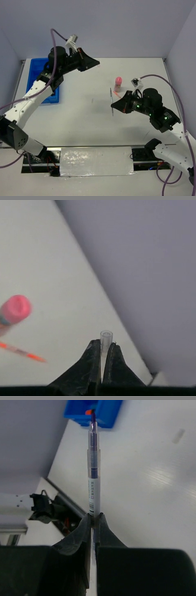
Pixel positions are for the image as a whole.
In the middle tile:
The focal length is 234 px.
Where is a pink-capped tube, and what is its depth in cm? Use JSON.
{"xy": [7, 314], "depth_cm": 38.3}
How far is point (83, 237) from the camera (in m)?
0.781
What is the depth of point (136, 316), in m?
0.803
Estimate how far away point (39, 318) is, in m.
0.569
